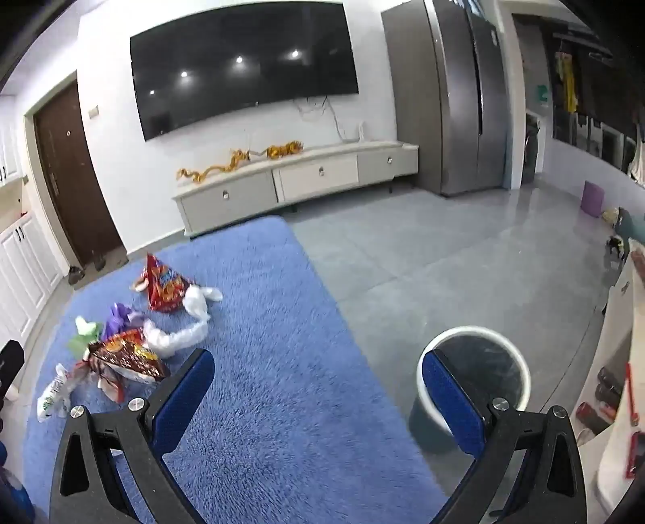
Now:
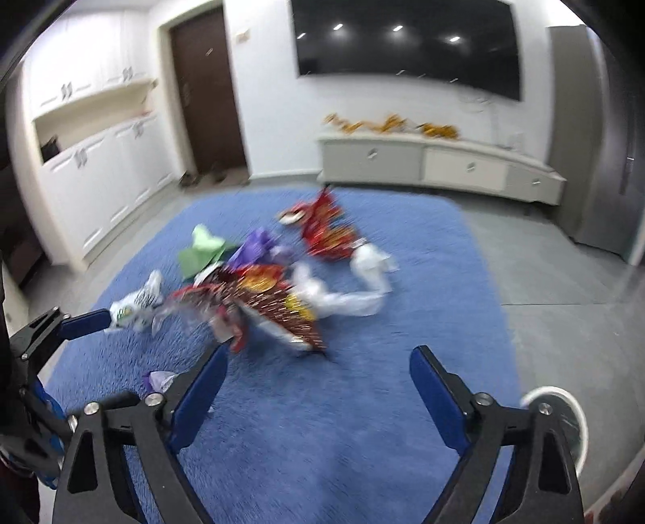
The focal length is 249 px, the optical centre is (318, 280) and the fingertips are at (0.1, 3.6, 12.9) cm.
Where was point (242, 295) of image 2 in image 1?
[106, 358]
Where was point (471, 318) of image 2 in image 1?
[289, 312]
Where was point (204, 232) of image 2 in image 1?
[82, 320]
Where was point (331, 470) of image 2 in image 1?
[205, 469]
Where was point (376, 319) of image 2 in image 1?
[211, 342]
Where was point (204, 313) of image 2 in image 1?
[91, 380]
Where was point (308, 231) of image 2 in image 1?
[150, 291]
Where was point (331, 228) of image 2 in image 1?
[164, 283]
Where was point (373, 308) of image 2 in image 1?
[201, 335]
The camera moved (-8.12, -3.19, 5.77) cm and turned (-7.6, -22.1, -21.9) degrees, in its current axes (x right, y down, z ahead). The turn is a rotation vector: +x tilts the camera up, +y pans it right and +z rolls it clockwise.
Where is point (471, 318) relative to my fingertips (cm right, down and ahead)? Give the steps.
Match in image 1: (289, 312)
Lens distortion: too large to triangulate
Depth by eye ≈ 20.7 cm
Right of the camera ≈ 14.9 cm
Down from the camera ≈ 3.7 cm
Offset = (right, down, depth) - fingertips = (14.9, 3.7, 20.7) - (0.1, 3.6, 12.9) = (14.8, 0.1, 7.8) cm
Between the fingers? no
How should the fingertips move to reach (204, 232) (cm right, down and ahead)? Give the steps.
Match in image 1: (82, 320)
Lens distortion: too large to triangulate
Depth by eye ≈ 30.7 cm
Right of the camera ≈ -15.3 cm
Down from the camera ≈ -6.4 cm
Offset = (right, down, depth) - fingertips = (-15.3, -6.4, 30.7) - (0.1, 3.6, 12.9) = (-15.4, -10.0, 17.8) cm
Between the fingers? no
